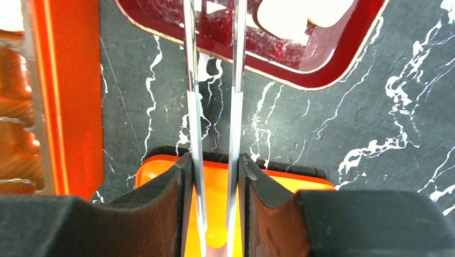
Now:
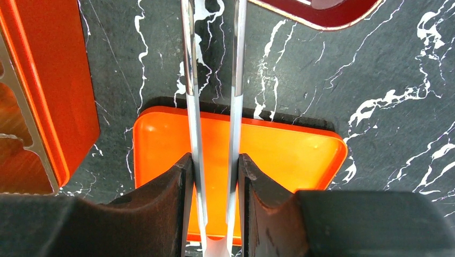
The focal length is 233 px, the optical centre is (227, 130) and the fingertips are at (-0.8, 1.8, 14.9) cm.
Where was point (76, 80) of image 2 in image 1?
[90, 129]
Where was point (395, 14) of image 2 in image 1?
[366, 78]
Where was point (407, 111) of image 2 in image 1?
[391, 159]
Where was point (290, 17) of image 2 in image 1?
[277, 80]
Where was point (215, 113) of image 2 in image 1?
[214, 162]
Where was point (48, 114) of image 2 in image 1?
[62, 160]
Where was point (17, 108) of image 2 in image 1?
[33, 155]
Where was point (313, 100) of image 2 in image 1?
[303, 150]
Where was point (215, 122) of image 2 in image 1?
[214, 169]
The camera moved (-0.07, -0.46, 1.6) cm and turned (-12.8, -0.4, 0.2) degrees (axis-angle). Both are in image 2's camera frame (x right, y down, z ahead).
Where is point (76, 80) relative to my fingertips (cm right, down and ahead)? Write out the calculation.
Match in image 1: (90, 129)
Lens distortion: small
Corrected for the turn = (90, 129) rotated by (12.8, 0.4, -0.2) degrees = (89, 77)
Parallax in x = 89 - 76 = 13 px
Pixels from centre = 89 - 227 = -138 px
Depth = (focal length × move right - pixels from centre × move ahead) / parallax = (233 × (-0.07) - (-138) × 1.6) / 13 = (-16.31 - (-220.8)) / 13 = 204.49 / 13 = 15.7 cm
Right of the camera ≈ -10.3 cm
Down from the camera ≈ -3.5 cm
Offset = (right, down, depth) - fingertips = (-10.3, -3.5, 15.7) - (-0.8, 1.8, 14.9) = (-9.5, -5.3, 0.8) cm
Would closing now pinch that exact spot? no
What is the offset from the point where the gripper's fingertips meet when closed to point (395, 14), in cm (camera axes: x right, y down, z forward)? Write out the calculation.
Match in image 1: (366, 78)
Lens distortion: small
Corrected for the turn = (366, 78) rotated by (12.8, 0.4, -0.2) degrees = (379, 19)
Parallax in x = 379 - 395 = -16 px
Pixels from centre = 379 - 227 = 152 px
Depth = (focal length × move right - pixels from centre × move ahead) / parallax = (233 × (-0.07) - 152 × 1.6) / (-16) = (-16.31 - 243.2) / (-16) = -259.51 / (-16) = 16.2 cm
Right of the camera ≈ 11.8 cm
Down from the camera ≈ -8.2 cm
Offset = (right, down, depth) - fingertips = (11.8, -8.2, 16.2) - (-0.8, 1.8, 14.9) = (12.6, -10.0, 1.3) cm
Would closing now pinch that exact spot? no
